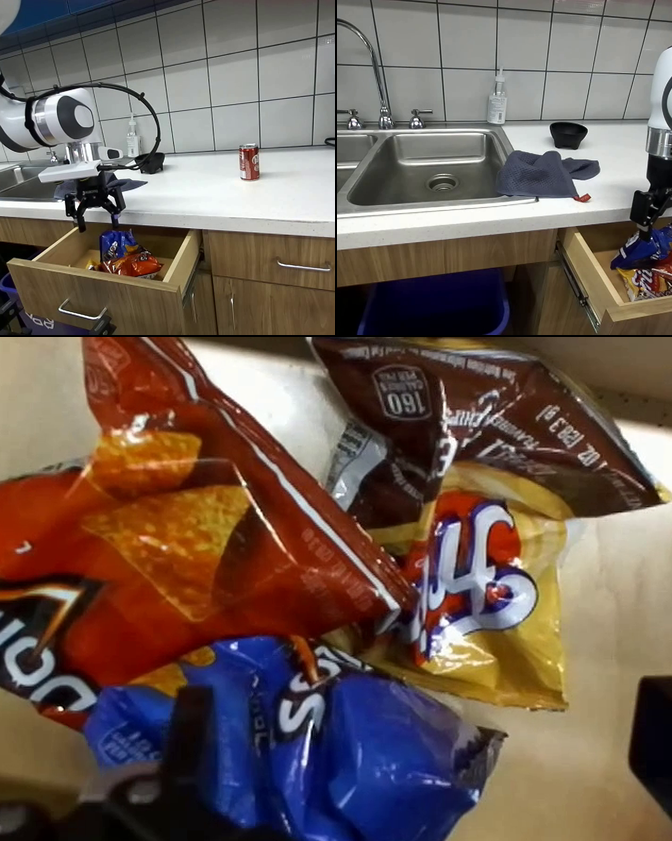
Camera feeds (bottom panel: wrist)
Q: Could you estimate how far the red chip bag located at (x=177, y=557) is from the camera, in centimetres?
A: Roughly 21.2 centimetres from the viewpoint.
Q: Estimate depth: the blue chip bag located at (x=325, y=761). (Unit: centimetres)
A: Depth: 19.3 centimetres.
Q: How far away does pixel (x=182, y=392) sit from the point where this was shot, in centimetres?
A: I'd estimate 21.0 centimetres.
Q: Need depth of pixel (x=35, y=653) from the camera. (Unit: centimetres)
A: The depth is 21.2 centimetres.
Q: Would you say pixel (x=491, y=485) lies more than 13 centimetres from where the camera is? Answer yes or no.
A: Yes
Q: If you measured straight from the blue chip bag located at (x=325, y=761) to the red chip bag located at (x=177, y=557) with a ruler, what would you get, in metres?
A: It comes to 0.069 metres.
